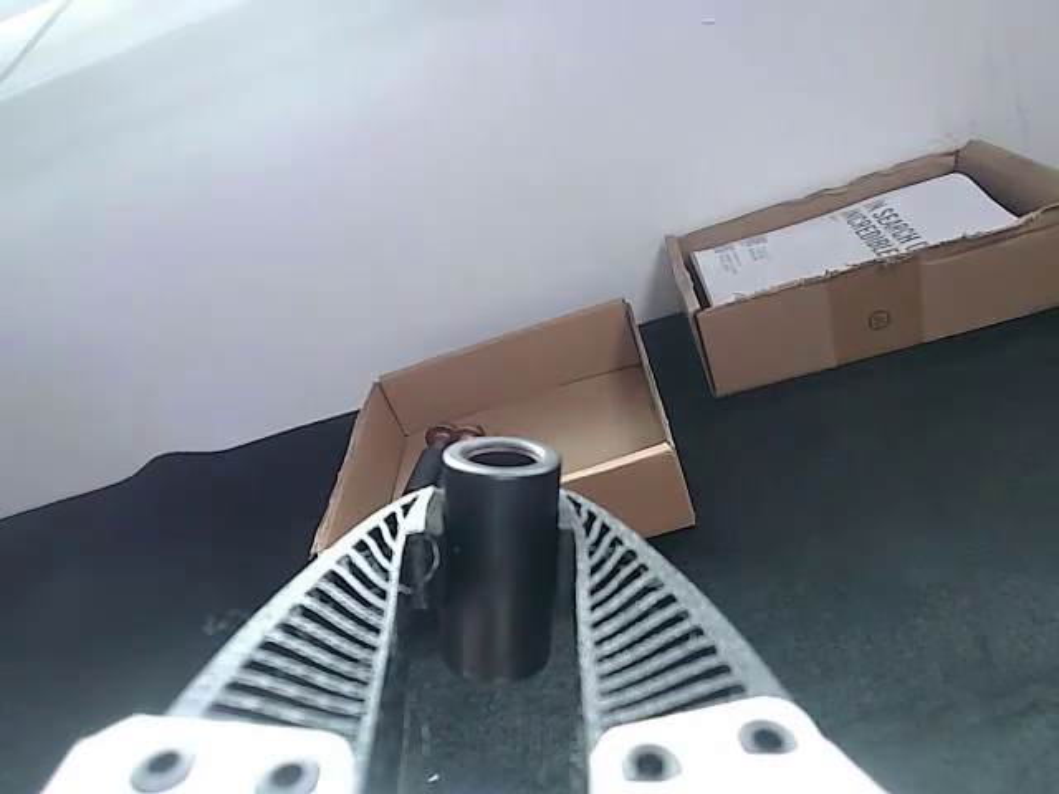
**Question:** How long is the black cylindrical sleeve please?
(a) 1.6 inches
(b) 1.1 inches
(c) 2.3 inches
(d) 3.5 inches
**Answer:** a

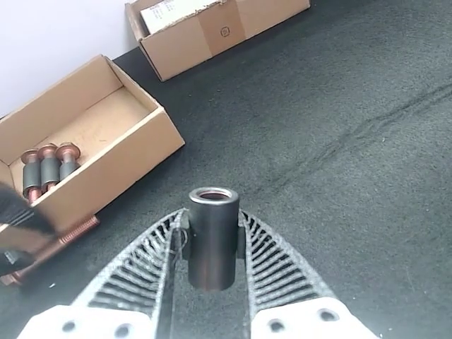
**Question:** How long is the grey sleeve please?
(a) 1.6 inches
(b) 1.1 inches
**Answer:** a

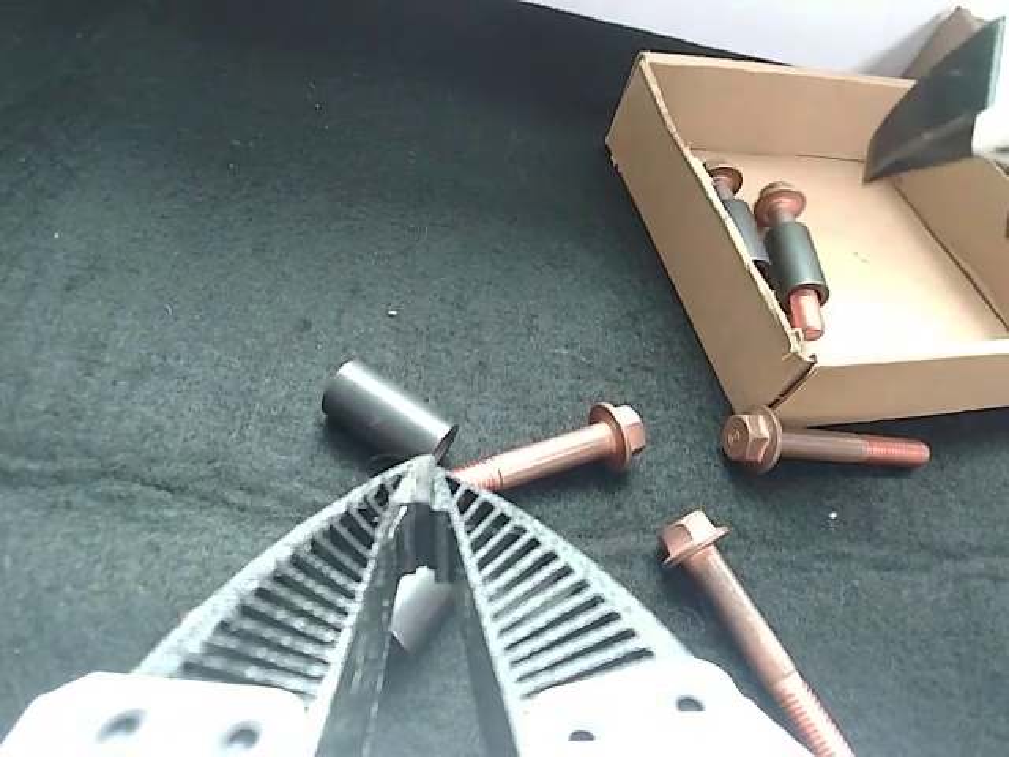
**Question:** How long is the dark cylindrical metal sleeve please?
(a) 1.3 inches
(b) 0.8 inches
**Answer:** a

